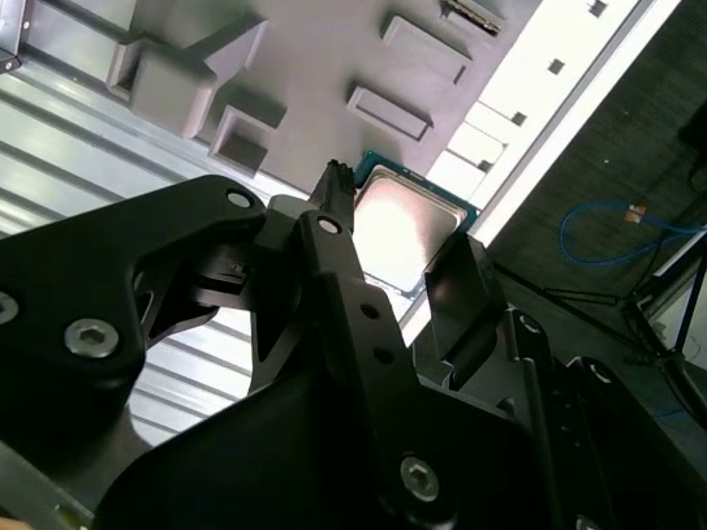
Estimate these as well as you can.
**Question:** Does the cpu seen at <402, 227> or the grey moulded fixture seen at <326, 29> sit farther from the camera?
1. the grey moulded fixture
2. the cpu
**Answer:** 1

**Question:** What distance is the surface at <219, 449> from the camera at?
1. 13.6 centimetres
2. 6.5 centimetres
**Answer:** 2

**Question:** From the camera's viewpoint, is the surface at <143, 417> closer in than the surface at <645, 240>?
1. Yes
2. No
**Answer:** 1

**Question:** Can you measure the grey moulded fixture seen at <326, 29> to the surface at <612, 274>?
1. 132.6 centimetres
2. 254.2 centimetres
3. 487.3 centimetres
4. 69.2 centimetres
**Answer:** 1

**Question:** By what amount is the surface at <703, 59> deeper than the surface at <340, 154>?
1. 73.5 centimetres
2. 36.0 centimetres
3. 150.0 centimetres
**Answer:** 1

**Question:** Give me the range from the camera to the surface at <612, 274>.
1. 65.3 centimetres
2. 30.2 centimetres
3. 141.0 centimetres
**Answer:** 3

**Question:** Measure the straight-line distance from the surface at <340, 154> to the cpu seen at <402, 227>.
1. 13.8 centimetres
2. 21.6 centimetres
**Answer:** 2

**Question:** What's the distance from my viewpoint to the surface at <496, 130>?
1. 20.0 centimetres
2. 35.7 centimetres
**Answer:** 2

